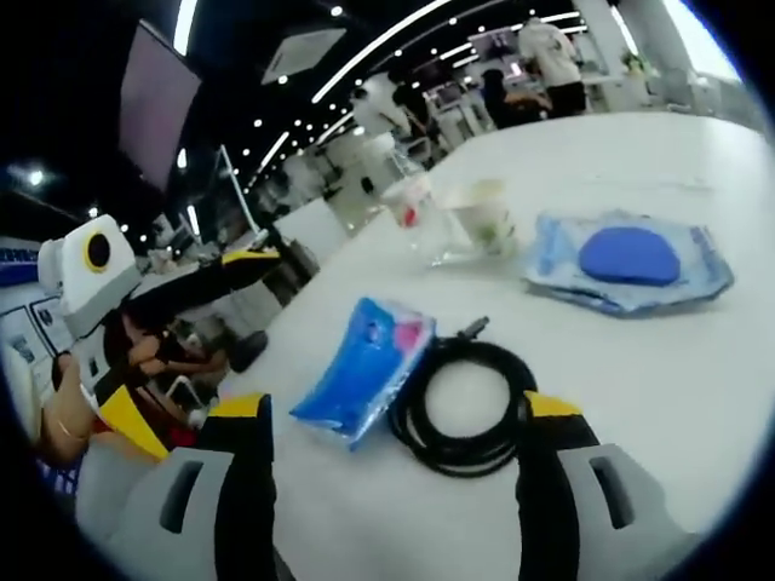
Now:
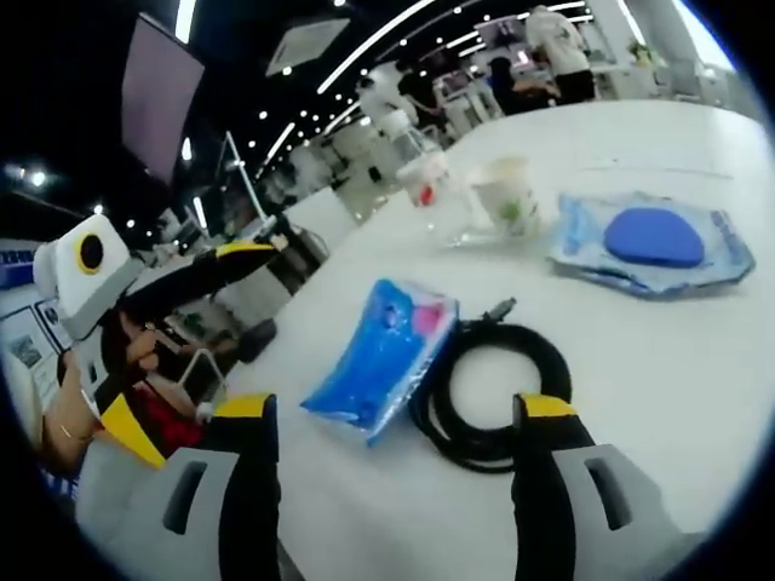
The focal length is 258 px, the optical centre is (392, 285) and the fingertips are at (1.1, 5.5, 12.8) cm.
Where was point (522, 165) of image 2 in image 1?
[500, 188]
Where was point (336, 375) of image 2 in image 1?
[322, 385]
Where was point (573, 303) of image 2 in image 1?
[544, 321]
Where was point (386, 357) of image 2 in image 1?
[368, 370]
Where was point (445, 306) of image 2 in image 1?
[423, 324]
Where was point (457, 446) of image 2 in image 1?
[432, 452]
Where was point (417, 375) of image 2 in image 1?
[395, 387]
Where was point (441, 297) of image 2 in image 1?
[419, 315]
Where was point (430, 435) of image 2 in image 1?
[407, 442]
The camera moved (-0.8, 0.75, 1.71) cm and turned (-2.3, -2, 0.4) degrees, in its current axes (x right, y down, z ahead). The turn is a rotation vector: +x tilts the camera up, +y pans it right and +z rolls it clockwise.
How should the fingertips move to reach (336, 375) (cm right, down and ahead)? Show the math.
Same point in image 1: (322, 385)
Lens distortion: small
Without the rotation = (322, 385) rotated by (2.3, 2, -0.4) degrees = (333, 373)
Parallax in x = 333 - 336 = -3 px, too small to triangulate
Depth ≈ 17.8 cm
Right of the camera ≈ -4.2 cm
Down from the camera ≈ 6.6 cm
From the fingertips = (right, down, depth) - fingertips = (-4.2, 6.6, 17.8) - (1.1, 5.5, 12.8) = (-5.3, 1.1, 5.0) cm
Between the fingers? no
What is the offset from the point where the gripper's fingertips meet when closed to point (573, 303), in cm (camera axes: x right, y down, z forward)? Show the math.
Same point in image 1: (544, 321)
Lens distortion: too large to triangulate
Depth ≈ 16.3 cm
Right of the camera ≈ 13.9 cm
Down from the camera ≈ 1.3 cm
From the fingertips = (right, down, depth) - fingertips = (13.9, 1.3, 16.3) - (1.1, 5.5, 12.8) = (12.8, -4.2, 3.5) cm
Between the fingers? no
